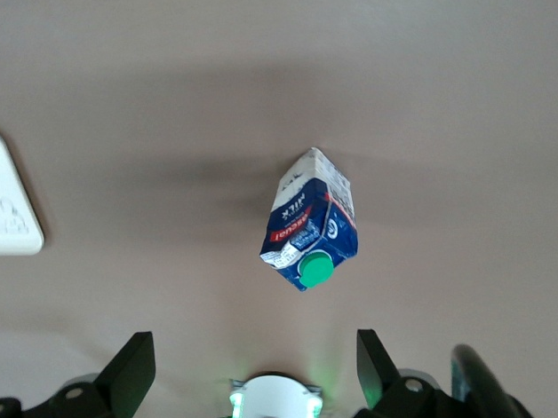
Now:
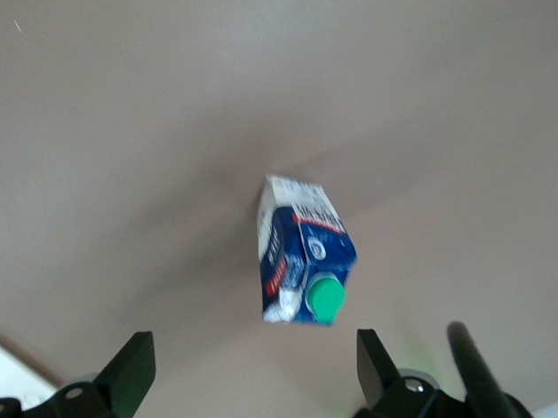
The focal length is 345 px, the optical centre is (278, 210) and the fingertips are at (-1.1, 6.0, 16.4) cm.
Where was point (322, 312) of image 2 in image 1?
[307, 278]
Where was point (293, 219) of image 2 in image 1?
[325, 195]
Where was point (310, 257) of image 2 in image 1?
[325, 232]
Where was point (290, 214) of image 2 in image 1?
[324, 189]
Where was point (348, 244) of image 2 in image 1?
[354, 239]
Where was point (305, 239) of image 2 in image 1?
[328, 216]
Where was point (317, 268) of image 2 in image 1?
[325, 243]
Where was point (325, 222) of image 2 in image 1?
[346, 212]
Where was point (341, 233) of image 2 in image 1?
[353, 228]
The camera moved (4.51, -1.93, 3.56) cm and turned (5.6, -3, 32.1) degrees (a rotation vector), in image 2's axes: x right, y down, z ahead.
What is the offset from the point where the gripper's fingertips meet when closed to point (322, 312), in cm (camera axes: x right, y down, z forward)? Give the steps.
In image 1: (307, 278)
Lens distortion: small
Without the rotation = (307, 278) rotated by (-5.6, 3, -32.1) degrees = (367, 281)
Disparity in x = 367 − 322 = 45 px
Pixels from centre = 367 − 278 = 89 px
Depth = (focal length × move right − pixels from centre × move ahead) / disparity = (345 × 4.51 − 89 × 3.56) / 45 = (1555.95 − 316.84) / 45 = 1239.11 / 45 = 27.5 cm
Right of the camera = (x − centre x) × depth / focal length = (322 − 278) × 27.5 / 345 = 3.5 cm
Down from the camera = (y − centre y) × depth / focal length = (312 − 210) × 27.5 / 345 = 8.1 cm
Offset = (right, down, depth) − fingertips = (3.5, 8.1, 27.5) − (-1.1, 6.0, 16.4) = (4.6, 2.1, 11.1) cm
Between the fingers? no
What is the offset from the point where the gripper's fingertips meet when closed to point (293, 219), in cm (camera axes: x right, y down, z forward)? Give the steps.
In image 1: (325, 195)
Lens distortion: small
Without the rotation = (325, 195) rotated by (-5.6, 3, -32.1) degrees = (336, 199)
Disparity in x = 336 − 293 = 43 px
Pixels from centre = 336 − 278 = 58 px
Depth = (focal length × move right − pixels from centre × move ahead) / disparity = (345 × 4.51 − 58 × 3.56) / 43 = (1555.95 − 206.48) / 43 = 1349.47 / 43 = 31.4 cm
Right of the camera = (x − centre x) × depth / focal length = (293 − 278) × 31.4 / 345 = 1.4 cm
Down from the camera = (y − centre y) × depth / focal length = (219 − 210) × 31.4 / 345 = 0.8 cm
Offset = (right, down, depth) − fingertips = (1.4, 0.8, 31.4) − (-1.1, 6.0, 16.4) = (2.5, -5.2, 15.0) cm
Between the fingers? no
